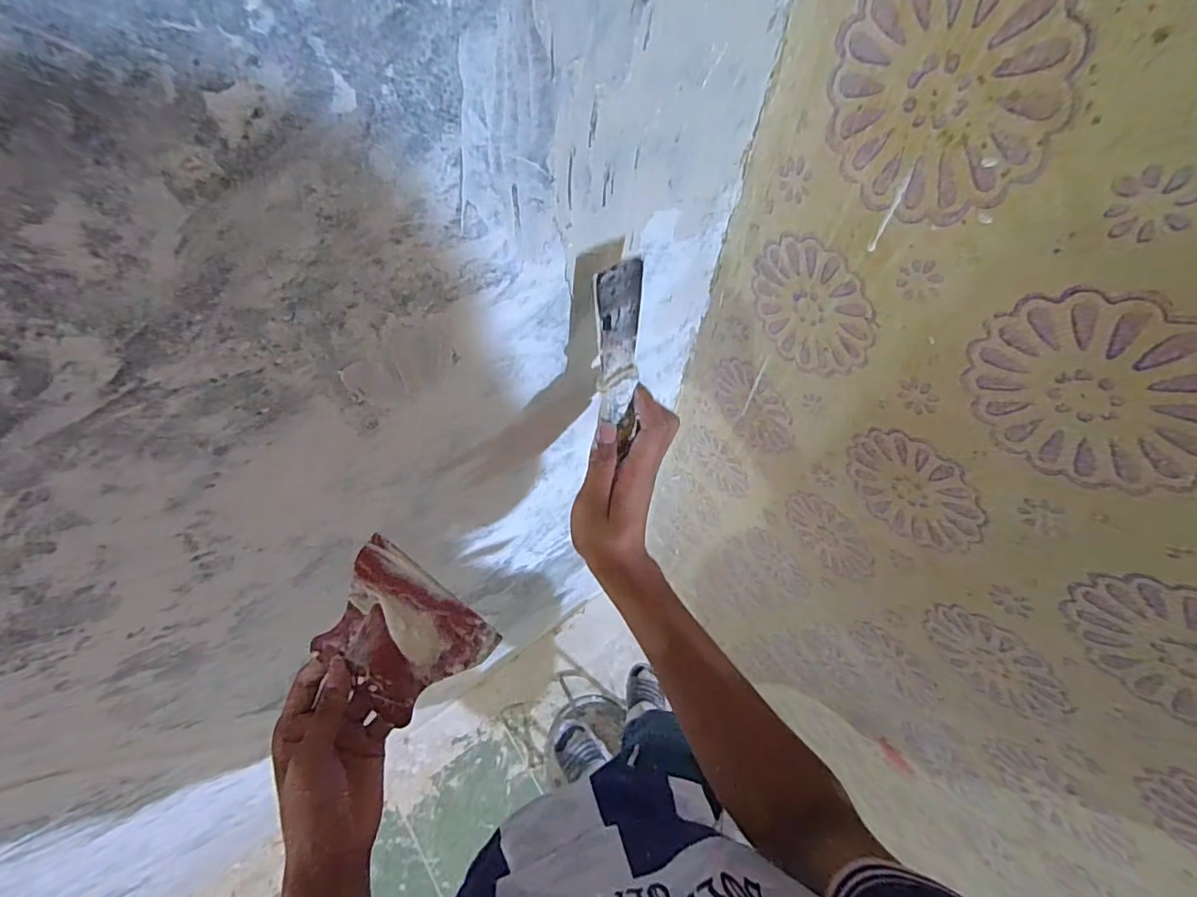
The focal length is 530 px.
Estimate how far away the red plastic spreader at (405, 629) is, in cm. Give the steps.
Endpoints: (357, 553), (485, 661)
True size ≈ 12.7 cm
Size in the image = sqrt((485 - 357)^2 + (661 - 553)^2) = 167 px
Distance = focal length * true size / size in the image = 530 * 12.7 / 167 = 40.3 cm
